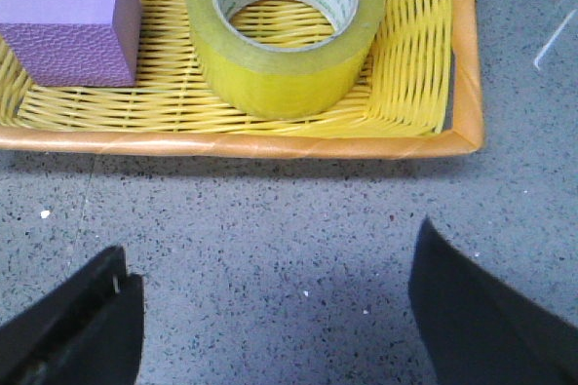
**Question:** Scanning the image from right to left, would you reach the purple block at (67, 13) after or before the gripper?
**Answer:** after

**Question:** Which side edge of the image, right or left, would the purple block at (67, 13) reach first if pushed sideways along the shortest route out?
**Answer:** left

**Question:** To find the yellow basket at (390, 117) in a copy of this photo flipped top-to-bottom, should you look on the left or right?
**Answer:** right

